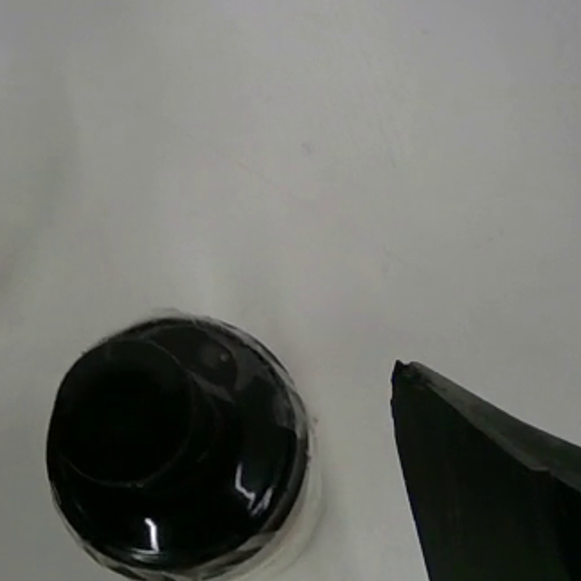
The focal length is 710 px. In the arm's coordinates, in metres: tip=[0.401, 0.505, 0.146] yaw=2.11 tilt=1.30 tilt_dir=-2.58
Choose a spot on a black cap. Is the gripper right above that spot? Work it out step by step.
Black cap: at (178, 448)
Spot straight below the gripper: (187, 383)
Gap right in the picture ≈ 0.002 m
Gap up in the picture ≈ -0.020 m
Picture right, in the arm's axes = (cos(yaw), sin(yaw)) = (cos(2.11), sin(2.11)) = (-0.513, 0.858)
Picture up, in the arm's axes = (-sin(yaw), cos(yaw)) = (-0.858, -0.513)
Move = gap right · picture right + gap up · picture up = 0.002 · (-0.513, 0.858) + (-0.020) · (-0.858, -0.513) = (0.016, 0.012) m
New position = tip + move = (0.401, 0.505) + (0.016, 0.012) = (0.417, 0.517) m
Length of the move = √(0.016² + 0.012²) = 0.02000 m
Lined up (within 0.02 m)? 0.02000 ≥ 0.02, so no
